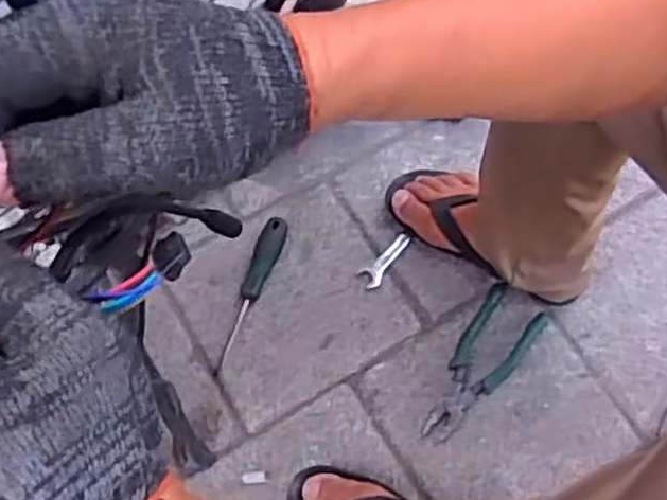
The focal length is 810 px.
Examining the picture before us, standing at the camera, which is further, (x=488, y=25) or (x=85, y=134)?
(x=488, y=25)

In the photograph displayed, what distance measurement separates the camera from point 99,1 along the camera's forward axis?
29.4 centimetres

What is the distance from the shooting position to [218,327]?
101.7 centimetres

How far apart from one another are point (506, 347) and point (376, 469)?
0.209 m

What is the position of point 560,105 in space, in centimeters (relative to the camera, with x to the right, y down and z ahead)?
(11.1, -7.1, 39.3)

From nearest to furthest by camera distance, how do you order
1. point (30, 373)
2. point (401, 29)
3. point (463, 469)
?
point (30, 373)
point (401, 29)
point (463, 469)

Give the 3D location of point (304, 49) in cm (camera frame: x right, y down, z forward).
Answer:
(-1.2, -8.2, 33.1)

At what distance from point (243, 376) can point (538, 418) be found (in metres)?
0.353

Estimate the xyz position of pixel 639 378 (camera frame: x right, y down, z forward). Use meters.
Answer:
(0.362, 0.152, 0.940)

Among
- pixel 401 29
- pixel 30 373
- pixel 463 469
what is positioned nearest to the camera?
pixel 30 373

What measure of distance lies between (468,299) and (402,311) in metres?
0.082

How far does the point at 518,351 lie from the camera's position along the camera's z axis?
0.958 m

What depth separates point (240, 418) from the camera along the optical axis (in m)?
0.971

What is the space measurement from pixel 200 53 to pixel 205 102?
0.018m

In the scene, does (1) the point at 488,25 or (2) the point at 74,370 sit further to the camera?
(1) the point at 488,25

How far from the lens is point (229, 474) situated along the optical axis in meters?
0.934

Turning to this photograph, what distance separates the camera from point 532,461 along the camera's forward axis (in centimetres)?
91.6

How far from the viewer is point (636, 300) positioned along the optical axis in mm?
971

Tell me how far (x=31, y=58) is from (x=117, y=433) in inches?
5.28

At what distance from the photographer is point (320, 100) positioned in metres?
0.339

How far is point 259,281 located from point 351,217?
0.143m

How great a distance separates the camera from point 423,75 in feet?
1.177
